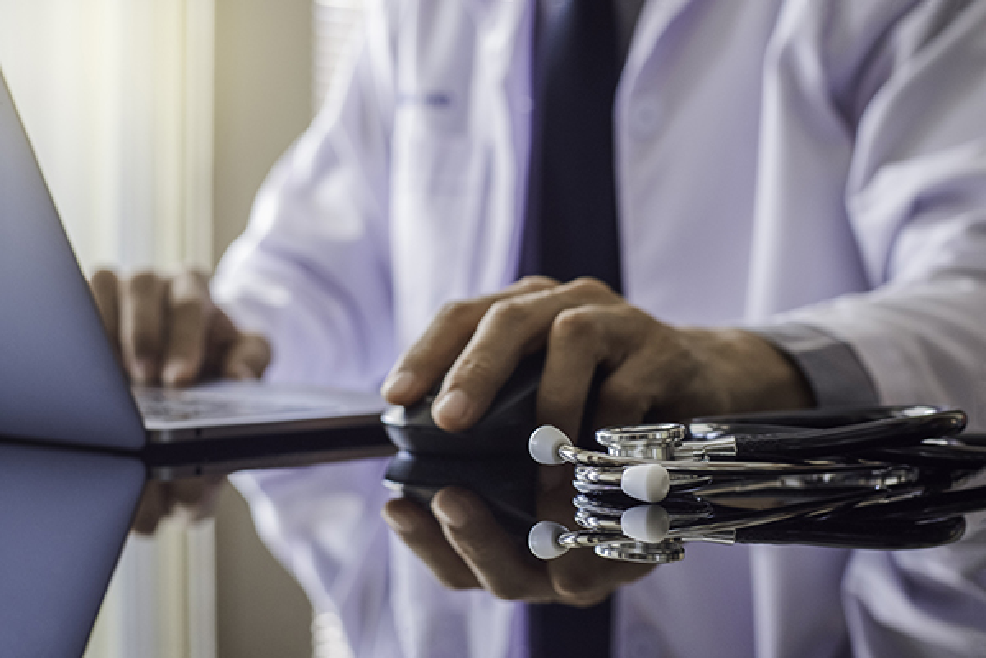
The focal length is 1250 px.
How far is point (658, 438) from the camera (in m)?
0.46
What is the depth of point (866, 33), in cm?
92.0
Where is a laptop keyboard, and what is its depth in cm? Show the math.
Pixel: (202, 405)
Edges: (137, 402), (304, 408)
Apparent size = sqrt((304 - 137)**2 + (408 - 402)**2) = 167 px
Physical size ~ 9.4 cm
Distance from the camera = focal length * physical size / apparent size = 1250 * 9.4 / 167 = 70.4 cm
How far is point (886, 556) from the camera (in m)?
0.42
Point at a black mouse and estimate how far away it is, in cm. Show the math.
Pixel: (472, 451)
Edges: (390, 463), (526, 444)
Apparent size = sqrt((526 - 390)**2 + (463 - 444)**2) = 137 px
Physical size ~ 6.1 cm
Distance from the camera = focal length * physical size / apparent size = 1250 * 6.1 / 137 = 55.7 cm
